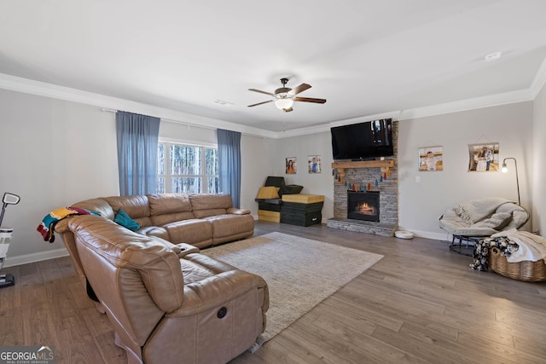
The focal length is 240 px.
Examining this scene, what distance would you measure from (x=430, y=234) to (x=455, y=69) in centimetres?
315

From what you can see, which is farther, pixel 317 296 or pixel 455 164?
pixel 455 164

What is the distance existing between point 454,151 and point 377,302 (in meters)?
3.68

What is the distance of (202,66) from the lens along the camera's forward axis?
3.01 metres

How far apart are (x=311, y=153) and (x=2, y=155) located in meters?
5.96

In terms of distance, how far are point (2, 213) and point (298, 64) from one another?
3.85 m

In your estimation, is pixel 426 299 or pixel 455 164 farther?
pixel 455 164

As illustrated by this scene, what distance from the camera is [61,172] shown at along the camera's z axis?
12.3ft

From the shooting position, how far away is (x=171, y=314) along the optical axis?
1277 millimetres

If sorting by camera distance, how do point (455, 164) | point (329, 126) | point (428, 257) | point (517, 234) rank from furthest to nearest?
point (329, 126) → point (455, 164) → point (428, 257) → point (517, 234)

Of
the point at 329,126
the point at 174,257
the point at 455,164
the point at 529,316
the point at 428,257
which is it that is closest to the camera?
the point at 174,257

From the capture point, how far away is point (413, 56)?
2.73 m

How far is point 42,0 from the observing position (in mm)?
1878

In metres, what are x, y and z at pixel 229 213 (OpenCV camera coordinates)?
(-0.91, 0.67, 5.02)

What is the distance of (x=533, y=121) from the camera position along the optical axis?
3854 millimetres

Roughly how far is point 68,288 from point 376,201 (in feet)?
18.4

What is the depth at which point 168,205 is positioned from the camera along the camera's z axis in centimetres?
430

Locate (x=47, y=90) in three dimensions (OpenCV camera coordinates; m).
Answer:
(-3.42, -1.38, 3.59)

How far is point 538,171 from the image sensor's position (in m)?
3.51

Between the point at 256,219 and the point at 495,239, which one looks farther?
the point at 256,219

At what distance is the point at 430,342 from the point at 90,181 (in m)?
5.00

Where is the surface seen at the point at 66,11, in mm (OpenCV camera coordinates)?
(-1745, -1439, 2002)

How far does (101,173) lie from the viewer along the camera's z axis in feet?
13.6
